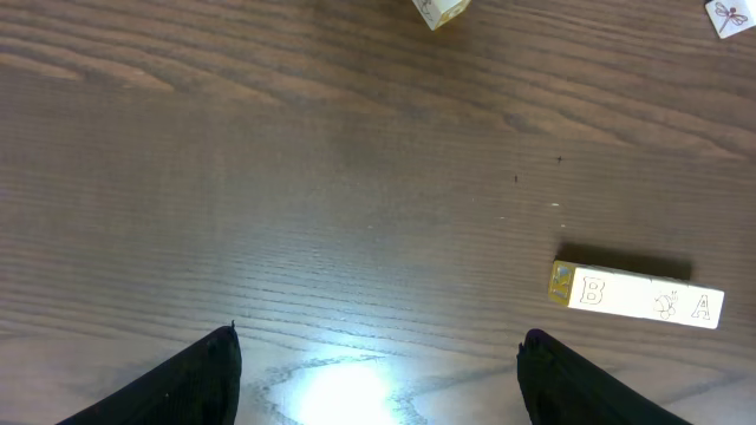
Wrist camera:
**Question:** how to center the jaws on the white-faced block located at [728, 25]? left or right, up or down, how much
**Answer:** Right 10.5 in, up 2.9 in.

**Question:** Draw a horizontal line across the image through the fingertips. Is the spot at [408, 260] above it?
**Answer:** Yes.

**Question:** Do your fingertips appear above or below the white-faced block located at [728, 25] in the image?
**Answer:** Below.

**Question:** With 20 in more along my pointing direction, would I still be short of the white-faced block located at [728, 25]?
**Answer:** No.

